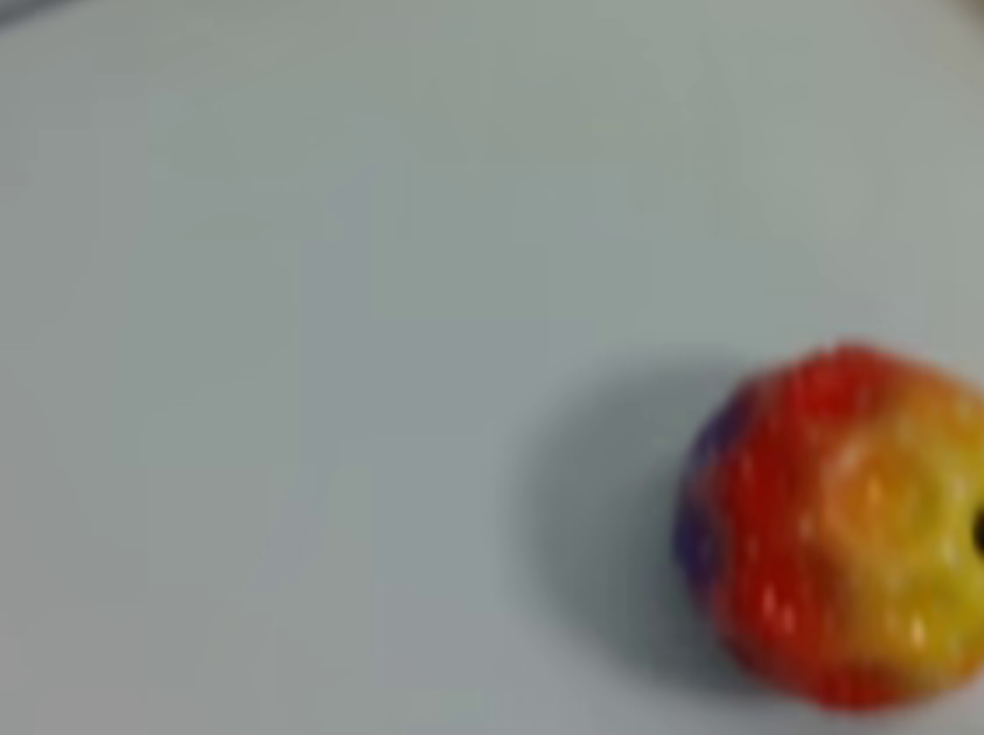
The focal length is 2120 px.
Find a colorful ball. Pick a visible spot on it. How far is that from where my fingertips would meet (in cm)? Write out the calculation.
Where the fingertips would meet: pixel (673, 715), depth ≈ 12.4 cm
Colorful ball: pixel (856, 530), depth ≈ 36.9 cm
Ahead = object depth - fingertip depth = 36.9 - 12.4 = 24.5 cm
Right of the fingertips ≈ 3.8 cm
Down from the fingertips ≈ 2.8 cm
Distance = √(ahead² + right² + down²) = √(24.5² + 3.8² + 2.8²) = 25.0 cm
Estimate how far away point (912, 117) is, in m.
0.47
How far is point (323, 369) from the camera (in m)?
0.42
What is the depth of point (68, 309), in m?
0.42
